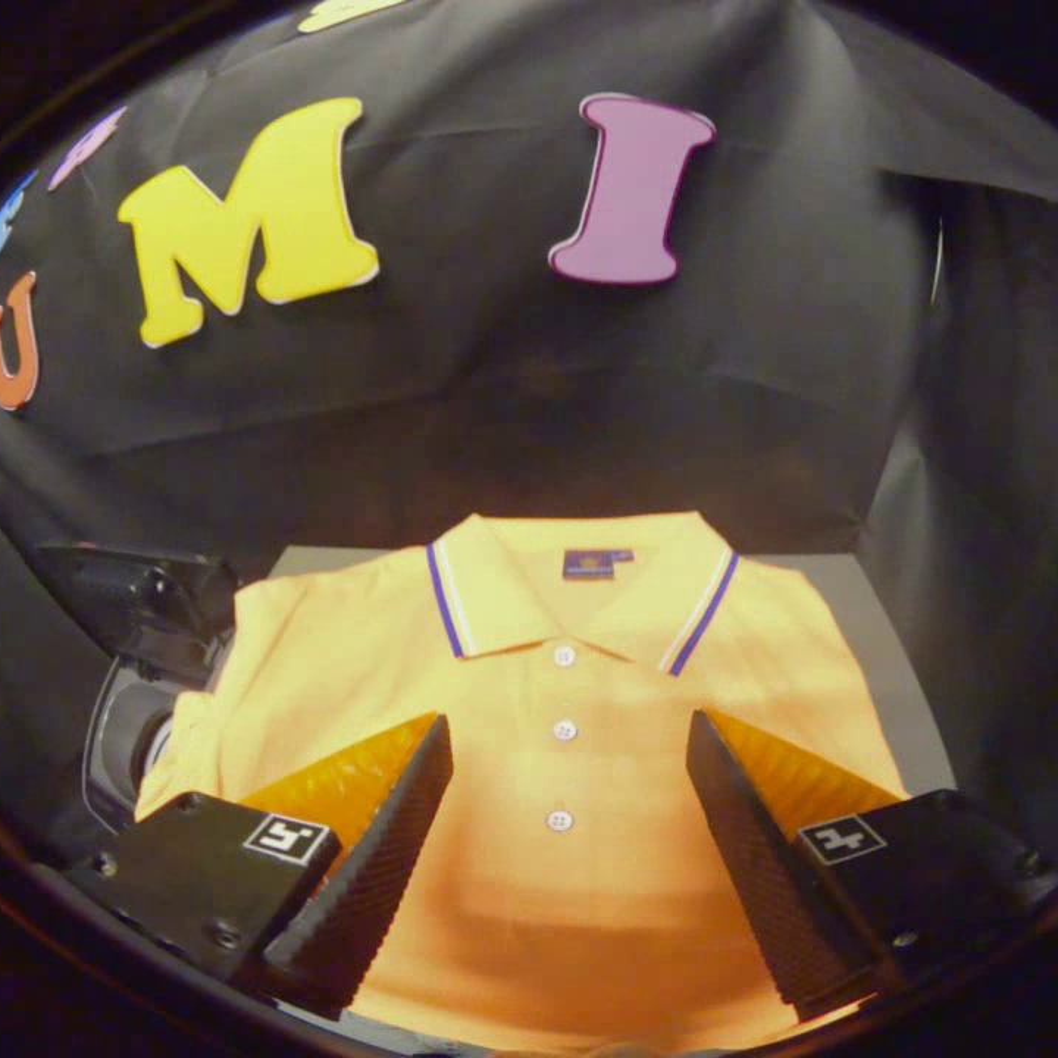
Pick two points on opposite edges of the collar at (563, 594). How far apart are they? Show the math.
Physical size ≈ 13.2 cm
Endpoints: (436, 596), (725, 593)
Size in the image = √((725 − 436)² + (596 − 593)²) = 289 px
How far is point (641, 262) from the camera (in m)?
0.45
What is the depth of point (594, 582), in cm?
21.3
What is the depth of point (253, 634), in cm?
19.1
